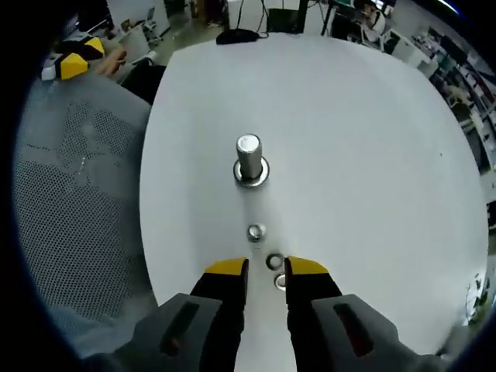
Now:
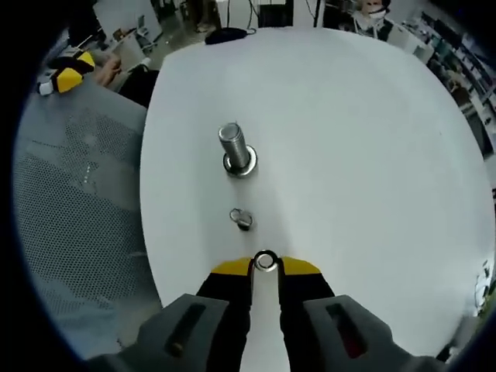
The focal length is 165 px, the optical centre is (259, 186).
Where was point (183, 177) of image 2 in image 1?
[188, 182]
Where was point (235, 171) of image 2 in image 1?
[245, 181]
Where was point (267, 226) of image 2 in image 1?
[275, 238]
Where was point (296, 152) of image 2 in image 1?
[306, 165]
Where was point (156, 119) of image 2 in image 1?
[160, 117]
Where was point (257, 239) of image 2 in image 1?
[266, 248]
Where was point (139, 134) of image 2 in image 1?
[141, 131]
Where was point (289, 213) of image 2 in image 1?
[297, 226]
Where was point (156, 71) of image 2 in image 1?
[162, 67]
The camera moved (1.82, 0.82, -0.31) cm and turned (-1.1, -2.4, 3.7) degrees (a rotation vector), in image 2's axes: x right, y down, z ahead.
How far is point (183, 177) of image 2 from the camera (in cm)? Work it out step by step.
Same point in image 1: (188, 182)
Lens distortion: too large to triangulate
Depth by eye ≈ 18.9 cm
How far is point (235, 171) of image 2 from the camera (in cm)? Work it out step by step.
Same point in image 1: (245, 181)
Lens distortion: small
Corrected for the turn = (245, 181) rotated by (1.1, 2.4, -3.7) degrees = (252, 179)
Parallax in x = 252 − 235 = 17 px
Pixels from centre = 252 − 259 = -7 px
Depth = (focal length × move right − pixels from centre × move ahead) ÷ parallax = (165 × 1.82 − (-7) × (-0.31)) ÷ 17 = (300.3 − 2.17) ÷ 17 = 298.13 ÷ 17 = 17.5 cm
